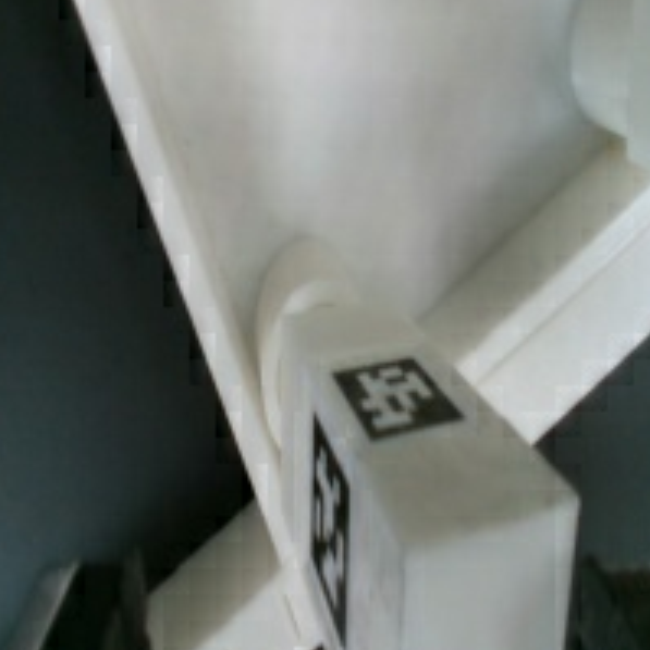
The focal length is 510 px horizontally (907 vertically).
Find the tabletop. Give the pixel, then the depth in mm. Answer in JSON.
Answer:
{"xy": [249, 132], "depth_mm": 153}

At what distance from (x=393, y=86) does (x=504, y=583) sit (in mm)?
106

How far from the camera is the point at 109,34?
0.117 meters

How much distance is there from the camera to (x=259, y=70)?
15.0cm

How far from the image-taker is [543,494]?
7.5cm

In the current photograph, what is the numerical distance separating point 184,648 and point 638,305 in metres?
0.153

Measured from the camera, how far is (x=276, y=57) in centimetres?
15.0

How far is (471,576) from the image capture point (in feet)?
0.232

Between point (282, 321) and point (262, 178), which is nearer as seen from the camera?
point (282, 321)

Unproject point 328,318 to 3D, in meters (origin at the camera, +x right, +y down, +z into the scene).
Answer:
(0.001, -0.001, 0.125)

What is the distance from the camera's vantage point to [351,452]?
0.085 m

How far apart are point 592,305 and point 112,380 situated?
149mm

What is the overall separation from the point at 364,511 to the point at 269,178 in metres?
0.091

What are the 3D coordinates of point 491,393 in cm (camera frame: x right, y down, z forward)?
(5.1, 1.2, 15.7)

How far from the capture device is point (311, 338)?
11.7cm

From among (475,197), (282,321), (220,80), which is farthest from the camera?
(475,197)

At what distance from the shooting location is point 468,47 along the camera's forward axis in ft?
0.528

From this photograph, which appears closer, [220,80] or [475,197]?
[220,80]
